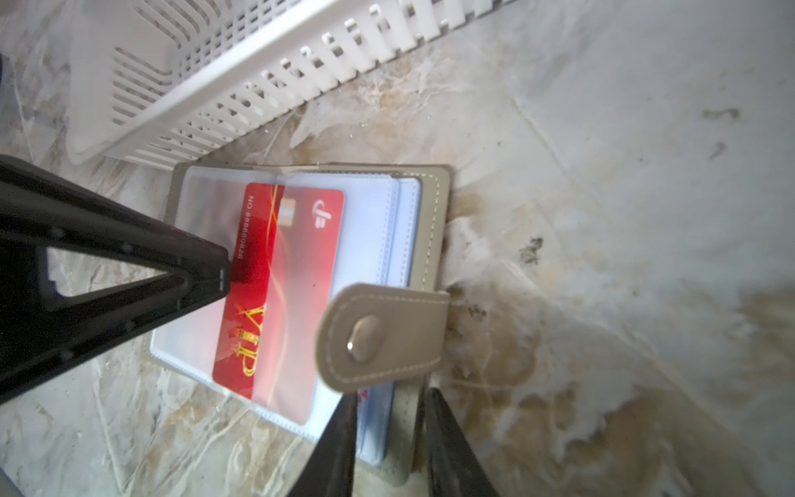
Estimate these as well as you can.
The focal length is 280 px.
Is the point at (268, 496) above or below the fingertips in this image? In the image, the point at (268, 496) is below the fingertips.
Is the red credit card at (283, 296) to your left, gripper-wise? Yes
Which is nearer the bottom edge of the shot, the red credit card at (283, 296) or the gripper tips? The gripper tips are nearer the bottom of the shot than the red credit card at (283, 296).
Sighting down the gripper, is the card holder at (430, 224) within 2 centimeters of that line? No
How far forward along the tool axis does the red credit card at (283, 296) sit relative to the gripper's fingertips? Roughly 3.3 centimeters ahead of the tips.
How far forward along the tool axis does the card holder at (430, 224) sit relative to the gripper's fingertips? Still 3.0 centimeters.
